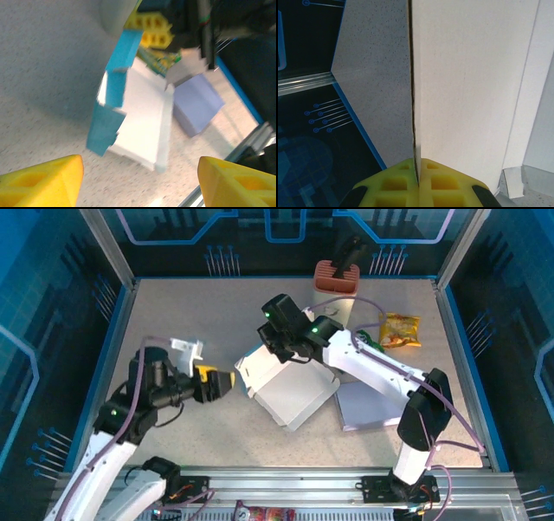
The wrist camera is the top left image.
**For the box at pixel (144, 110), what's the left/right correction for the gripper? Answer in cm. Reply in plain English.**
Roughly 0.9 cm to the right.

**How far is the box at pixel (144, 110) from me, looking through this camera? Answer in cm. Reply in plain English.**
It's roughly 38.4 cm from the lens.

